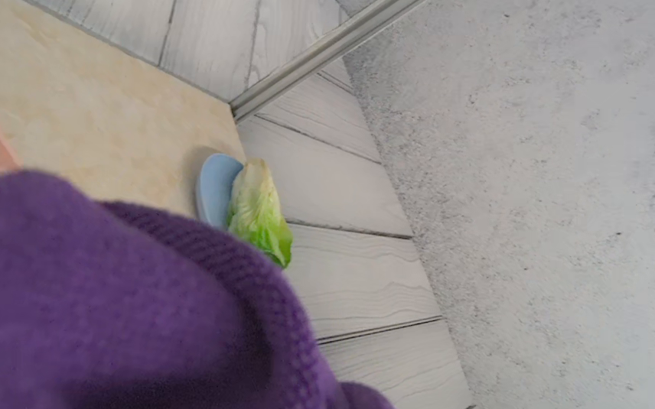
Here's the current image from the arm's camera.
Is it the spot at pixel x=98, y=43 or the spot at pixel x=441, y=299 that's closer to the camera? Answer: spot at pixel x=98, y=43
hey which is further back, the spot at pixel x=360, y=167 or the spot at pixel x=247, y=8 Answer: spot at pixel x=360, y=167
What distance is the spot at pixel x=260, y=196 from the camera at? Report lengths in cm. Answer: 70.5
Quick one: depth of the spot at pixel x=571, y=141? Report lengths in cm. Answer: 76.0
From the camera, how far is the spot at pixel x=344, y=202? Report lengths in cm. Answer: 86.5
